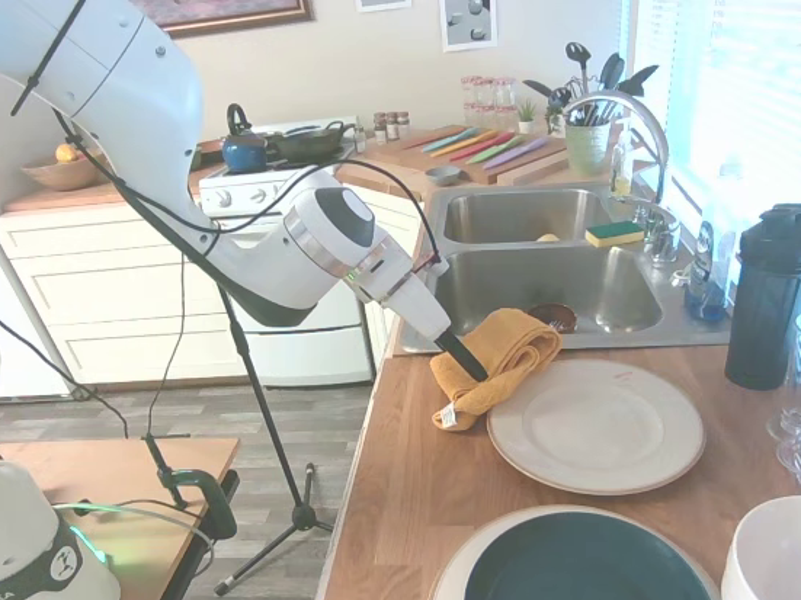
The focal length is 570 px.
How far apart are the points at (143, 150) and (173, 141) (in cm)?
2.7
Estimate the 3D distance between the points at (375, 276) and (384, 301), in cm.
3.2
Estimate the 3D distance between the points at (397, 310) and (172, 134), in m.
0.299
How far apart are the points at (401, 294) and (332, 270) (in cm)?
9.1
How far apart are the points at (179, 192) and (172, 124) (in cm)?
7.1
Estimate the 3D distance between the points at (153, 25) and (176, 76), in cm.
4.3
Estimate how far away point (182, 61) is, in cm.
48.4
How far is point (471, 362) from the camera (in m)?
0.752
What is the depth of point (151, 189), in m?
0.525
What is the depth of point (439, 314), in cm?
68.3
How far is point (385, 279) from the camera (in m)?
0.678
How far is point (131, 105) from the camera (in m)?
0.462
